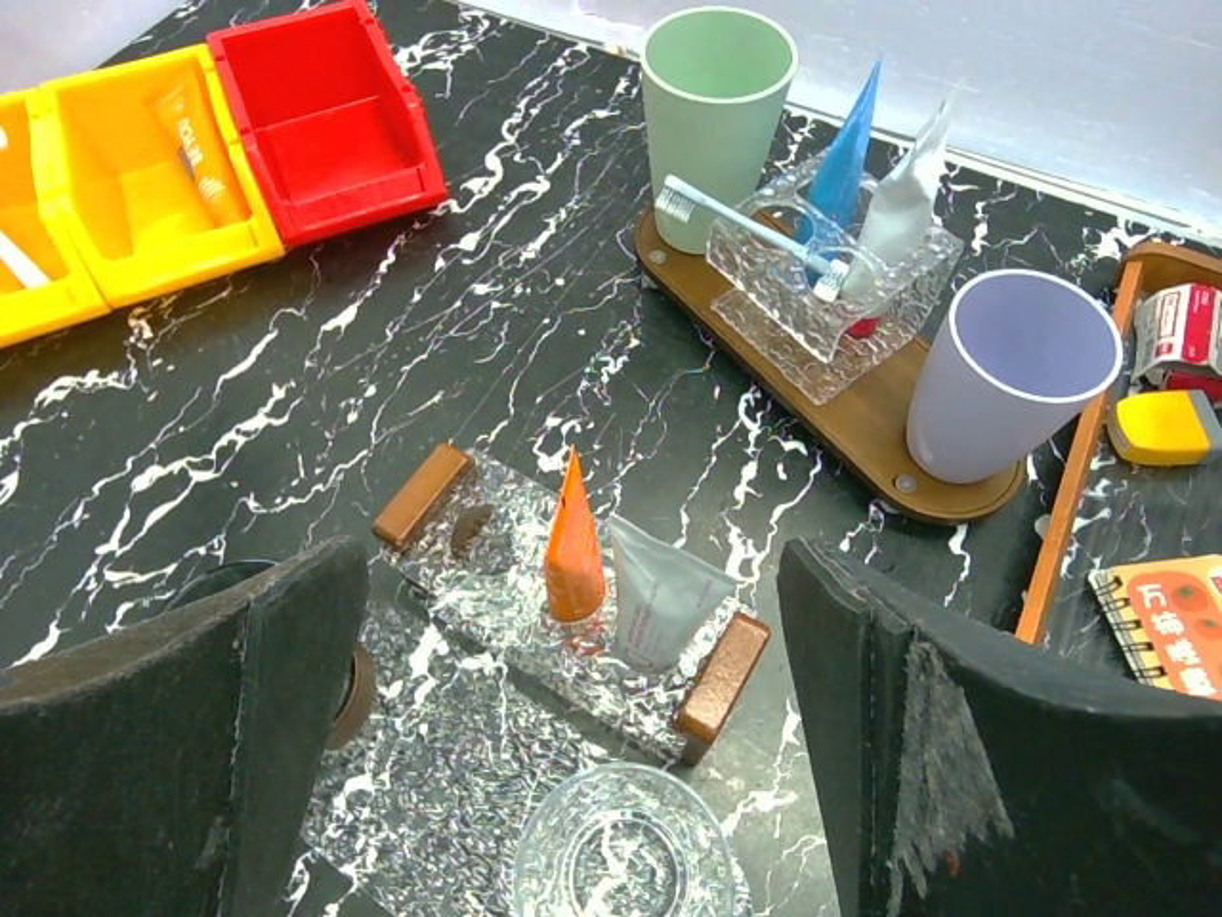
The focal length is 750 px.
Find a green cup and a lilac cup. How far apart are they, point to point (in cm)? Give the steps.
Green cup: pixel (718, 65), depth ≈ 45.0 cm
Lilac cup: pixel (1028, 348), depth ≈ 38.2 cm
Offset in the image plane ≈ 23.4 cm
Depth offset = 45.0 − 38.2 = 6.8 cm
Total distance = √(offset in the image plane² + depth offset²) = √(23.4² + 6.8²) = 24.4 cm
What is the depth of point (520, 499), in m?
0.381
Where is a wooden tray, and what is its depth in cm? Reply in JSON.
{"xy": [860, 425], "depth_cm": 44.6}
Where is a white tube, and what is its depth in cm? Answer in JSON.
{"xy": [669, 591], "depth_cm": 27.4}
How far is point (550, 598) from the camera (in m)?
0.337
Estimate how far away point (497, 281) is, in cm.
53.9
